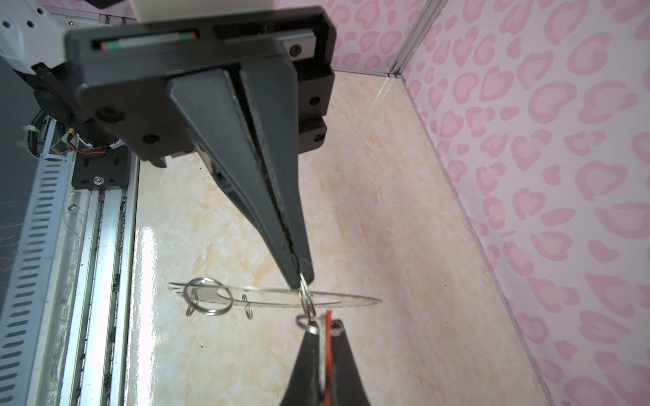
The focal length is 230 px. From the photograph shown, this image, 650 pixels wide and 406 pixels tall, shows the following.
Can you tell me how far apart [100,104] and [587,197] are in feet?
2.108

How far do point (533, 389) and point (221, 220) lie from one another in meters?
0.686

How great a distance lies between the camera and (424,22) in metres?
0.669

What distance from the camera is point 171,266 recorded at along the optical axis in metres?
0.362

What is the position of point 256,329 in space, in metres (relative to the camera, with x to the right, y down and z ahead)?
(-0.106, 0.188, 0.362)

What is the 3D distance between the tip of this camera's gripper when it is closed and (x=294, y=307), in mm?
318

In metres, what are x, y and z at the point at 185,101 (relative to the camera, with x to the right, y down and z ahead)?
(-0.046, -0.032, 0.076)

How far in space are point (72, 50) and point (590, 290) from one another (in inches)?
27.19

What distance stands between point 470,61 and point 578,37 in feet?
0.658

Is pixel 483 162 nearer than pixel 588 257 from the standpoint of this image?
No

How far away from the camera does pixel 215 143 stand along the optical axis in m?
0.078

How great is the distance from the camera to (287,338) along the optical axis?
0.369 m

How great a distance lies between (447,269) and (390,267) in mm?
143

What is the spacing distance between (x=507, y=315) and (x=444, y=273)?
0.172 m

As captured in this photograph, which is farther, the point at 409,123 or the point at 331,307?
the point at 409,123

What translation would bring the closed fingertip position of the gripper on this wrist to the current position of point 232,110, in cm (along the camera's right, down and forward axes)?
(-3.1, -8.1, -1.4)

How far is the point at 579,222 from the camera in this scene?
1.380ft

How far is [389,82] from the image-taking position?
2.415 ft

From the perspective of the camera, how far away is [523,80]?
1.578 ft

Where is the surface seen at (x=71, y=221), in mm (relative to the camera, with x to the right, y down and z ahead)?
(-381, 25, 344)

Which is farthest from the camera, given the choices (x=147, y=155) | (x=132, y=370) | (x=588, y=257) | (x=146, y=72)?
(x=588, y=257)

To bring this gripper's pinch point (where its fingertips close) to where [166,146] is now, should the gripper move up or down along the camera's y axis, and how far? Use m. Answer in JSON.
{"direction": "up", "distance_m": 0.076}

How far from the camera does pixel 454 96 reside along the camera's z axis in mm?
624

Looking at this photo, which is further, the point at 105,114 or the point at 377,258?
the point at 377,258

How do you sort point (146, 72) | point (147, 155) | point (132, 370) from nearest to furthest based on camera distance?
point (146, 72) → point (147, 155) → point (132, 370)

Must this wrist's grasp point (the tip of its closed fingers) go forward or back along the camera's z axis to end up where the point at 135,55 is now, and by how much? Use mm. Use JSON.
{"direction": "back", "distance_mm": 18}

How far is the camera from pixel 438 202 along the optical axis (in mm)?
585
